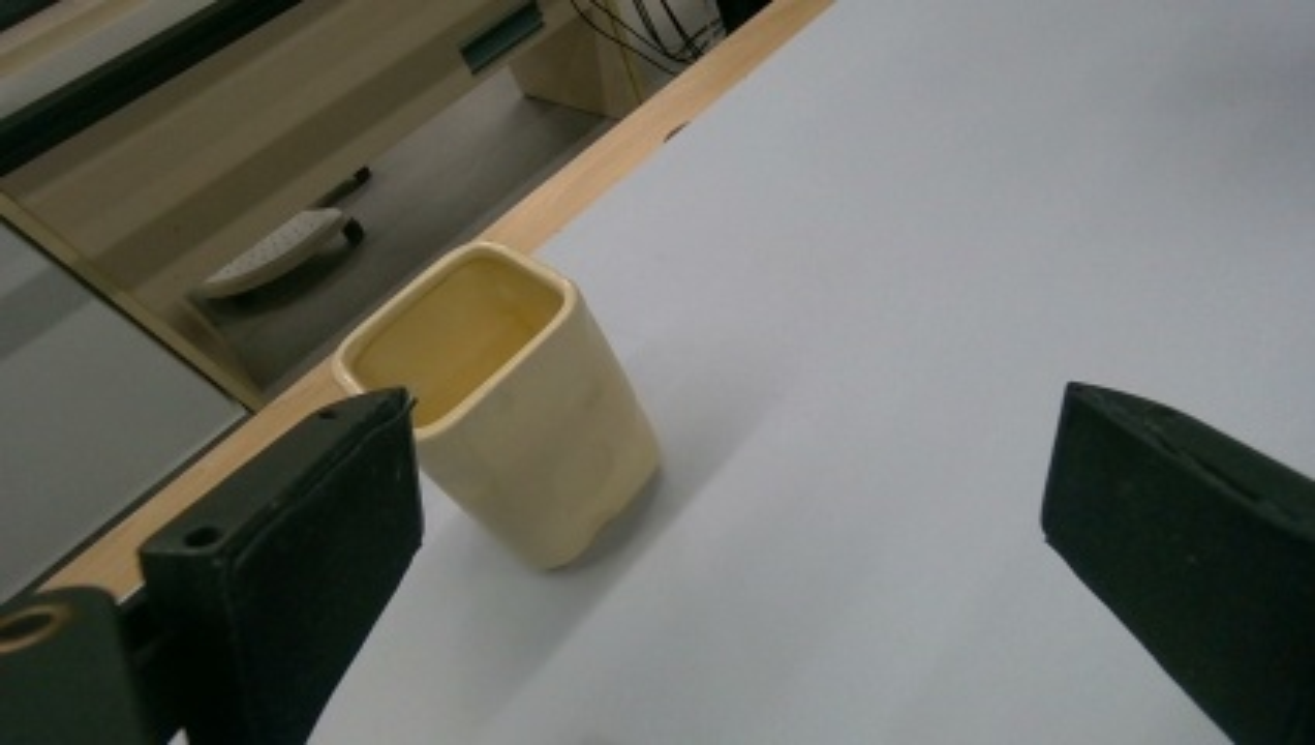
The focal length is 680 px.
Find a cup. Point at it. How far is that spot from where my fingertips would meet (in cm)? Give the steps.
Where the fingertips would meet: pixel (715, 416), depth ≈ 11.4 cm
Cup: pixel (497, 405), depth ≈ 22.0 cm
Ahead = object depth - fingertip depth = 22.0 - 11.4 = 10.6 cm
Right of the fingertips ≈ -6.2 cm
Down from the fingertips ≈ 0.3 cm
Distance = sqrt(ahead^2 + right^2 + down^2) = sqrt(10.6^2 + (-6.2)^2 + 0.3^2) = 12.3 cm
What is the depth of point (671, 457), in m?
0.313
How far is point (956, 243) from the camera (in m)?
0.345
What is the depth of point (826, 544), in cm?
26.4
